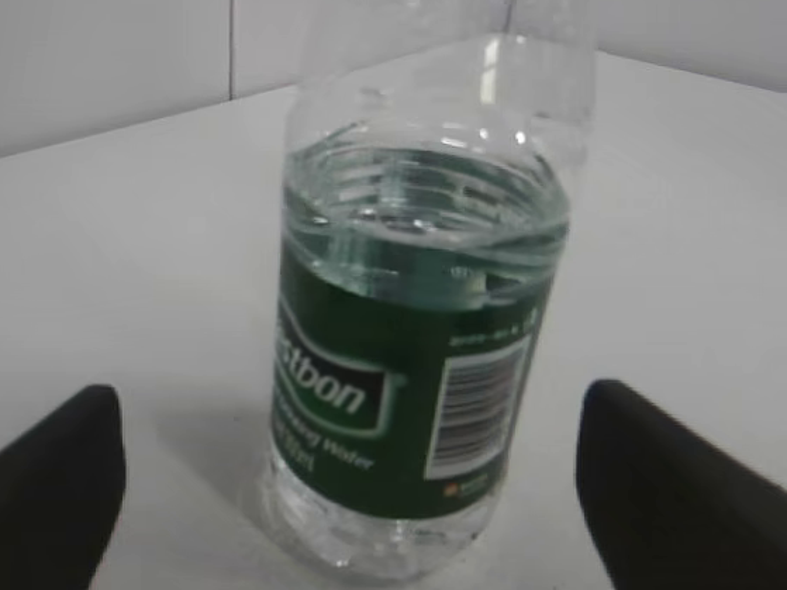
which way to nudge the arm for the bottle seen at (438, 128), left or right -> Right.
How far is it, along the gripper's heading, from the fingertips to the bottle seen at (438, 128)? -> 362 mm.
